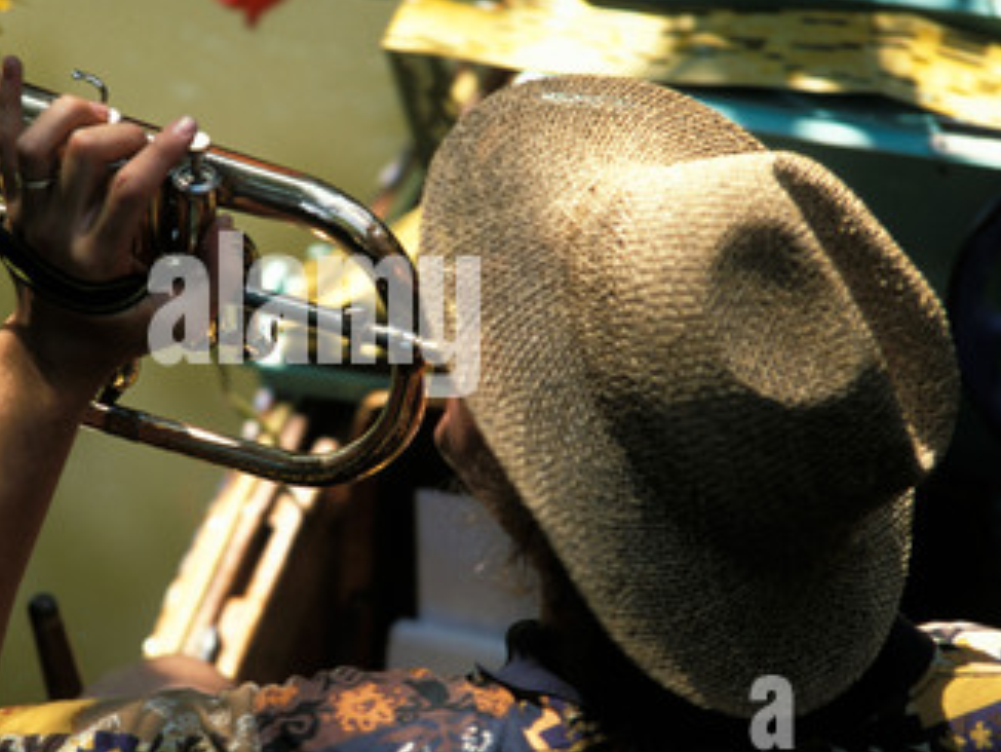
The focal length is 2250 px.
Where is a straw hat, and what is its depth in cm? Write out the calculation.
Position in the image: (694, 380)
Opposite edges: (540, 84), (848, 682)
Apparent size = √((848 - 540)² + (682 - 84)²) = 673 px
True size ≈ 29.0 cm
Depth = focal length · true size / apparent size = 2250 · 29.0 / 673 = 97.0 cm
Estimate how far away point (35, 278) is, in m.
1.07
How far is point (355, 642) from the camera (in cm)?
160.5
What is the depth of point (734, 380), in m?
0.94
